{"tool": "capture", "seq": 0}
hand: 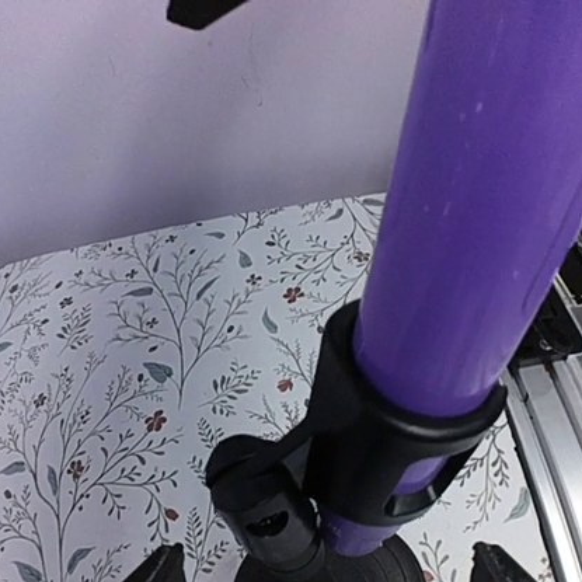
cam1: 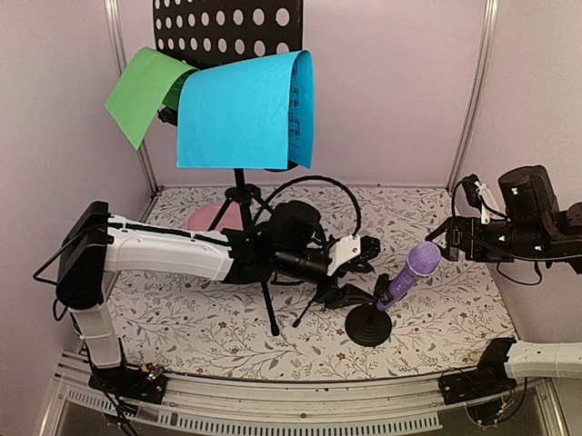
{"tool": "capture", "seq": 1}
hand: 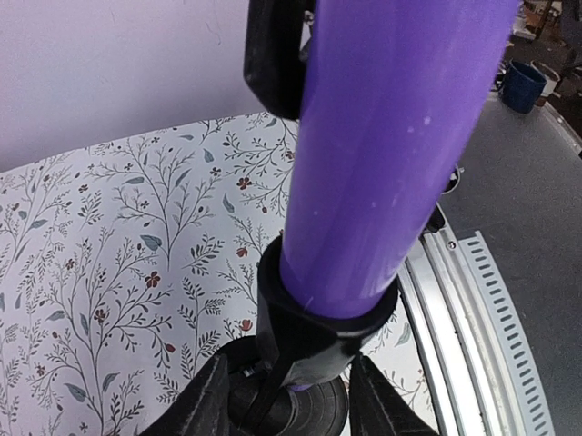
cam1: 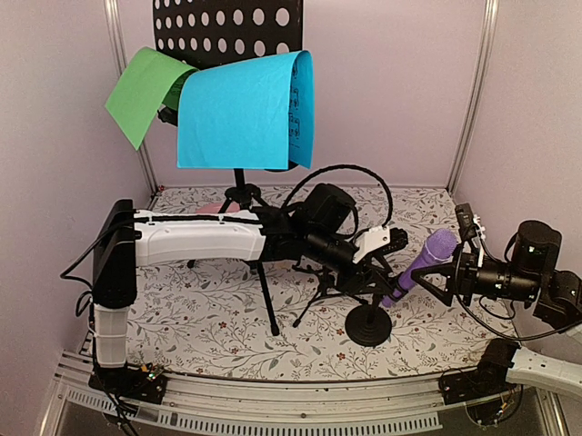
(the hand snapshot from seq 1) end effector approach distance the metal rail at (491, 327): 5.0 inches.
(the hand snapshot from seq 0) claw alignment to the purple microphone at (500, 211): Right: 0.9 inches, up: 3.0 inches.
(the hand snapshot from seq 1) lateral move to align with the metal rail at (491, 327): Right: 8.5 inches.
